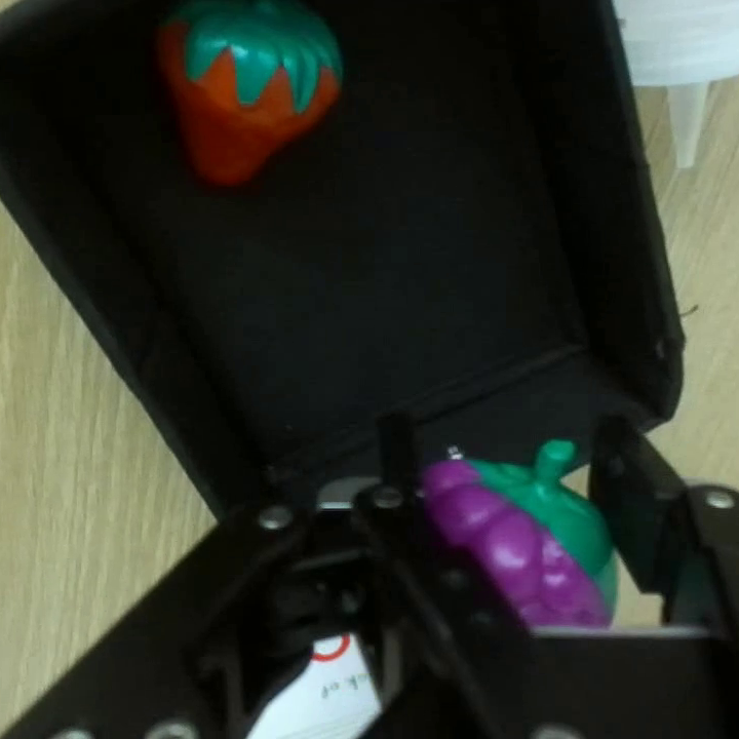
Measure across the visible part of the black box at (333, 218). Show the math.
Physical span ≈ 14.8 cm
Endpoints: (53, 274), (644, 157)
Span in the image = √((644 − 53)² + (274 − 157)²) = 602 px
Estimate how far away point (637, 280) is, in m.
0.22
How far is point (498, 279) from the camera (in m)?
0.26
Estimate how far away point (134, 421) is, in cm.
26.1
